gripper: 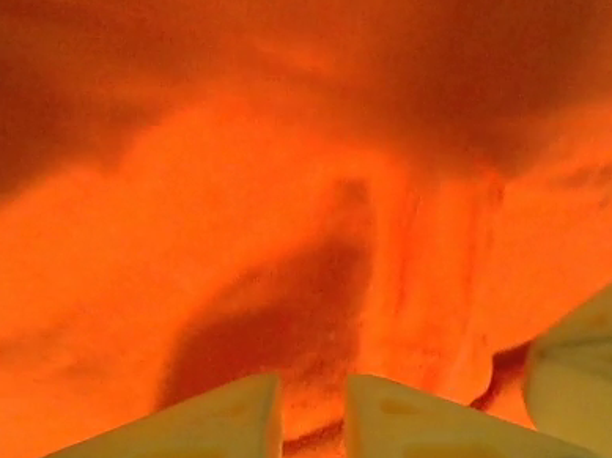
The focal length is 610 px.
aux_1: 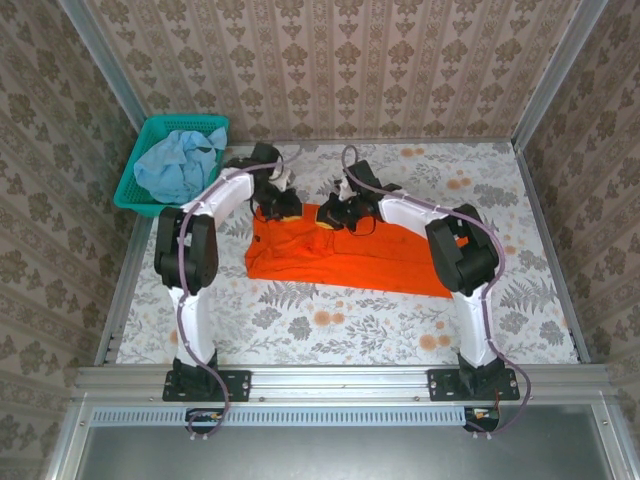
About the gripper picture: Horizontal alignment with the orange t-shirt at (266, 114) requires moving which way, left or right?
Pretty sure it's left.

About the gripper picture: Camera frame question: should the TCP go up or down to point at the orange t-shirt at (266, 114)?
Up, toward the orange t-shirt at (266, 114).

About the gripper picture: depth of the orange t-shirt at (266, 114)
The camera is 14.3 cm from the orange t-shirt at (266, 114).

